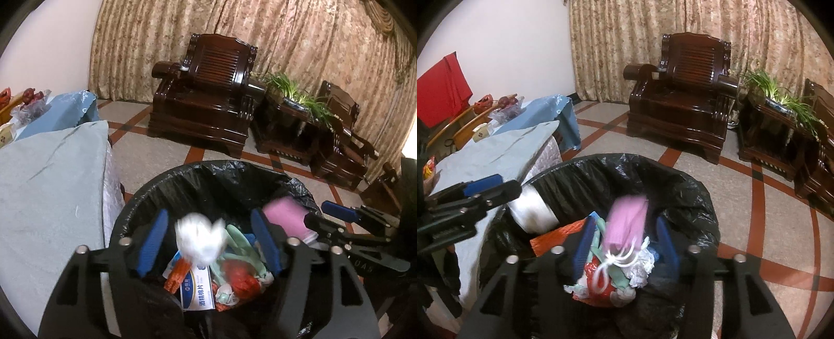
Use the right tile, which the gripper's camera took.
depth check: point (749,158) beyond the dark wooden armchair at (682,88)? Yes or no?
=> No.
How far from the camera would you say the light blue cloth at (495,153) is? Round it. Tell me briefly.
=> Depth: 43 centimetres.
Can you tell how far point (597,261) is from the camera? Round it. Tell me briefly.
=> That's 23 centimetres.
